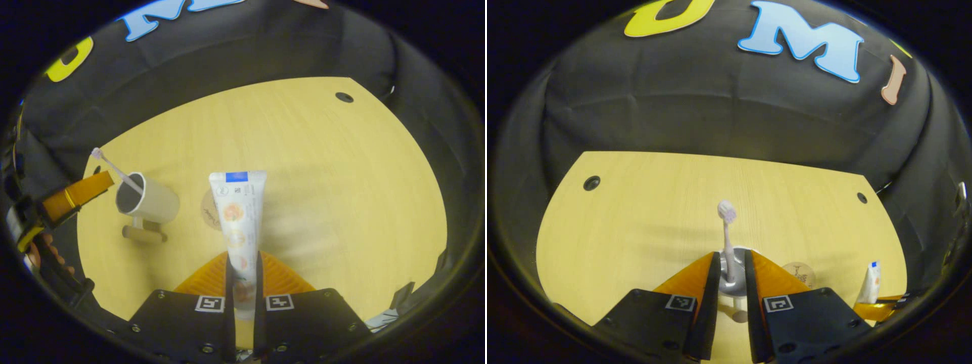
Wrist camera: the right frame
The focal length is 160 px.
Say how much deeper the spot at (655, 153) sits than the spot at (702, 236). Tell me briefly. About 165 mm further away.
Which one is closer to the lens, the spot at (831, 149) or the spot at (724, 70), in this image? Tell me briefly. That's the spot at (724, 70).
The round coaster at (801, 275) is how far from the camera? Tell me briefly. I'd estimate 265 mm.
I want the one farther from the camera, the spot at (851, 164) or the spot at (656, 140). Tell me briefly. It would be the spot at (851, 164).
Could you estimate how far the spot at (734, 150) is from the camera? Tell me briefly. Roughly 489 mm from the viewpoint.
